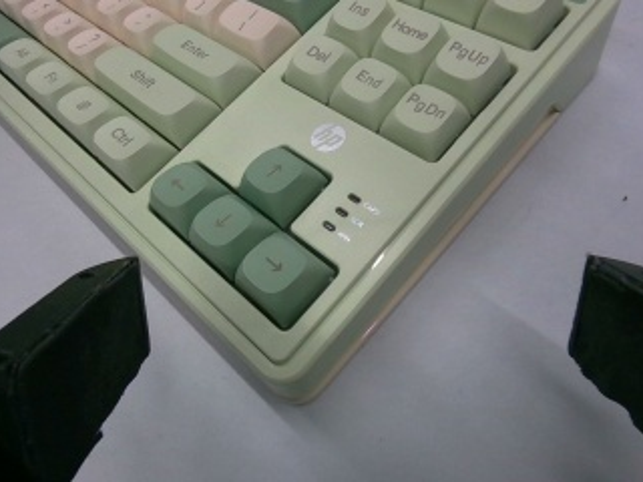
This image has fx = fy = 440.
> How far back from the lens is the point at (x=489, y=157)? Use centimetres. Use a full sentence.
Relative to the camera, the point at (x=489, y=157) sits at a depth of 11.4 centimetres.
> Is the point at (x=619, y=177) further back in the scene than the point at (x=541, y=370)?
yes
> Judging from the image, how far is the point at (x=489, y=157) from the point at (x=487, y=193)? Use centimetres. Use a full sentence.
The real-world distance between the point at (x=489, y=157) and the point at (x=487, y=193) is approximately 1.8 centimetres.
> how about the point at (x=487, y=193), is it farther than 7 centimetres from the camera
yes
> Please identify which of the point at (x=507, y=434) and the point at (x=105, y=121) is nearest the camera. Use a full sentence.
The nearer to the camera, of the point at (x=507, y=434) and the point at (x=105, y=121), is the point at (x=507, y=434).
